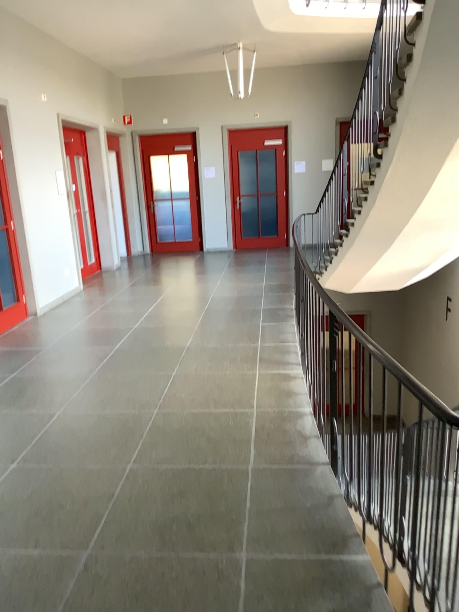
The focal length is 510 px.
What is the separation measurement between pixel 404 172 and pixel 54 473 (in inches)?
135

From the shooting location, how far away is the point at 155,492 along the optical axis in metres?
2.59

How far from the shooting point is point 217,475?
271cm

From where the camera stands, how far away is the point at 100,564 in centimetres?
212

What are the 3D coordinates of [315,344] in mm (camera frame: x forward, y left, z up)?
(3293, -566, -292)

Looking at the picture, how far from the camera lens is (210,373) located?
4.14 metres

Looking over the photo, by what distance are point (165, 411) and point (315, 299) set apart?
4.22ft

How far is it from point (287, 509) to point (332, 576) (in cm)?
45

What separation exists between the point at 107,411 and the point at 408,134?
2.95 metres

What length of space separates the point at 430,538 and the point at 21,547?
1789mm

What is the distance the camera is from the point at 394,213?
4.77m

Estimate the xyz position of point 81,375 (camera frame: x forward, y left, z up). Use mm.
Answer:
(4164, 1210, -625)

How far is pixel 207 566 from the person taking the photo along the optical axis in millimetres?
2096

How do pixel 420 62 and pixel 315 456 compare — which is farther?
pixel 420 62

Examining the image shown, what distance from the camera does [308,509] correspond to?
95.2 inches

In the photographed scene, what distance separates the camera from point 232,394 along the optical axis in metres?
3.74

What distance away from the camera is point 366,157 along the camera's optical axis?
4527 mm

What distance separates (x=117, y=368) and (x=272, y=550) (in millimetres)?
2455

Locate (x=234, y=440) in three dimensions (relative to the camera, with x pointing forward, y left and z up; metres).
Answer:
(3.09, -0.04, -0.86)
